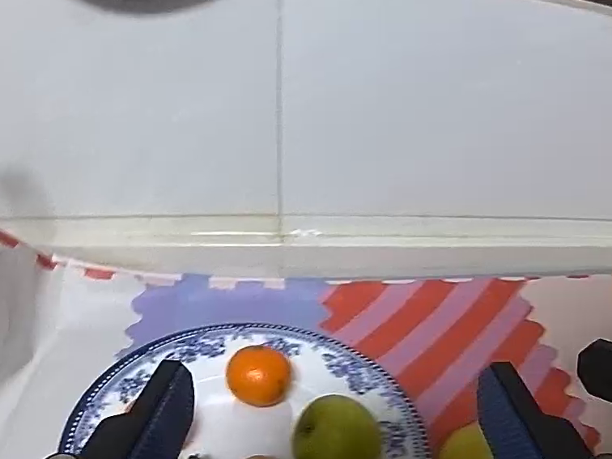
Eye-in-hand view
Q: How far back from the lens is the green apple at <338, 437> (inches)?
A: 9.4
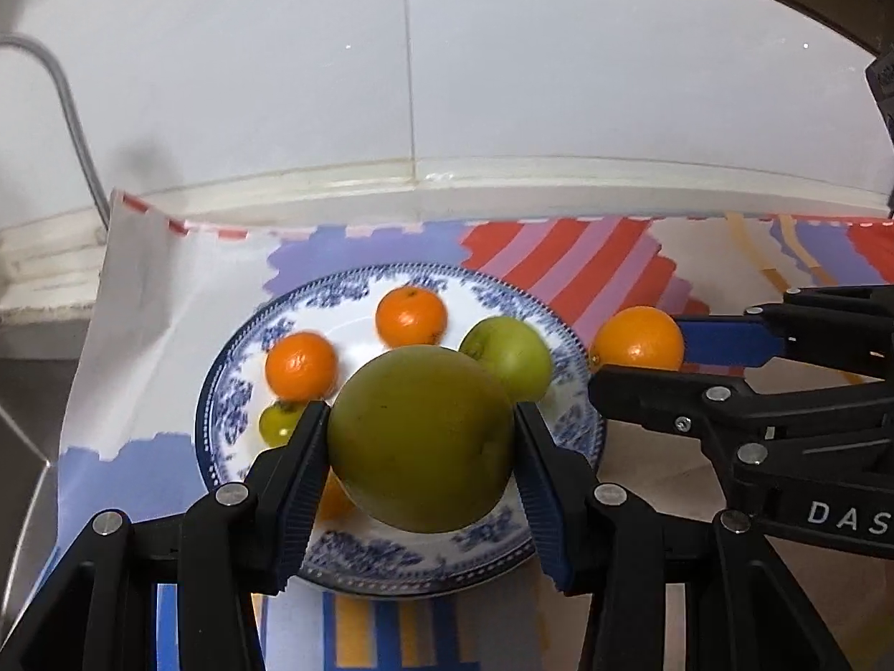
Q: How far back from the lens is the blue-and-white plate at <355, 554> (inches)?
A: 6.3
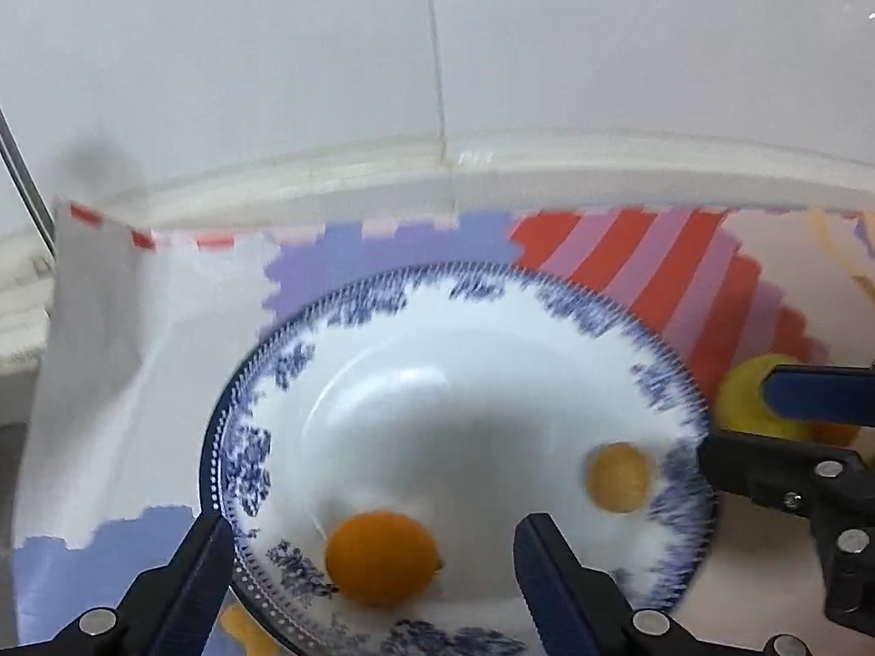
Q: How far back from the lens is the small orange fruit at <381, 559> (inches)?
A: 6.1
